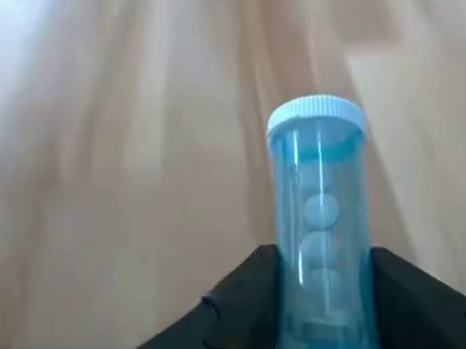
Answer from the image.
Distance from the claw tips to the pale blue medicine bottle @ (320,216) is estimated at 17 millimetres.
